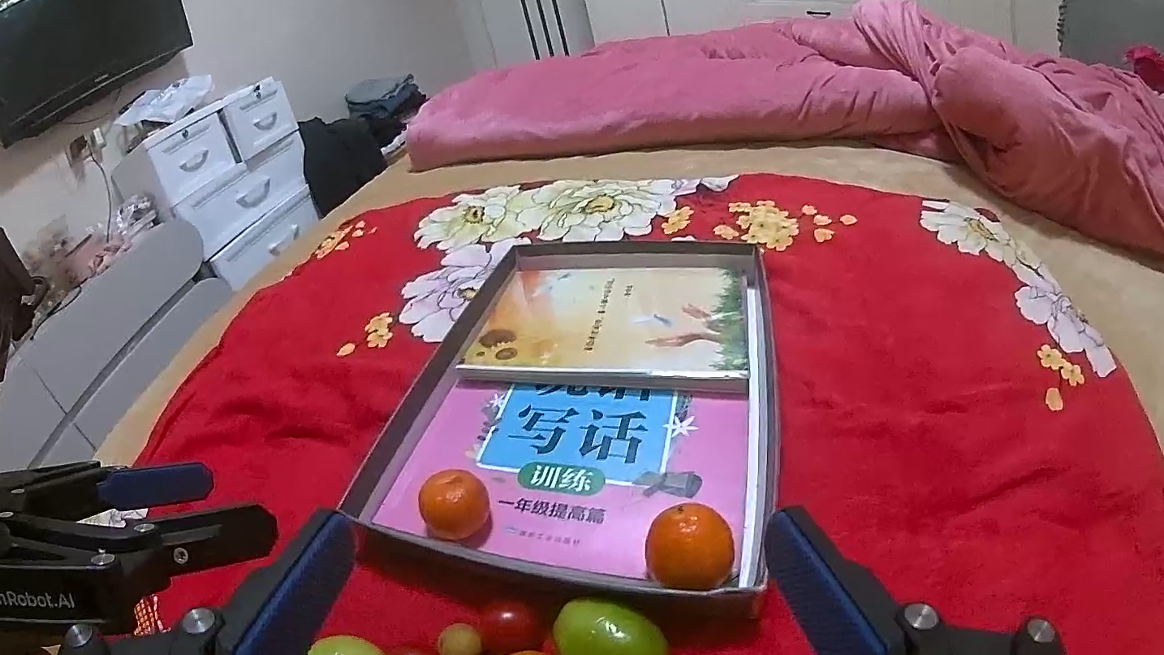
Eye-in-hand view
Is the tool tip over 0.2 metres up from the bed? No.
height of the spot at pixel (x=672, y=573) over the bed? 0.028 metres.
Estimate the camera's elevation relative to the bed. 0.233 metres.
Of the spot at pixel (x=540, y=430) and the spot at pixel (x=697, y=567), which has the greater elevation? The spot at pixel (x=697, y=567).
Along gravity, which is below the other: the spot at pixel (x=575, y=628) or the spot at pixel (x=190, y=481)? The spot at pixel (x=575, y=628).
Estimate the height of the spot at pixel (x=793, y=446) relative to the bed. 0.000 metres.
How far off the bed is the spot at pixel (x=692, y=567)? 0.031 metres.
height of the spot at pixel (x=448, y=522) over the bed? 0.023 metres.
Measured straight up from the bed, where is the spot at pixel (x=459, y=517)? 0.024 metres.
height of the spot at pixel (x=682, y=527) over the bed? 0.038 metres.
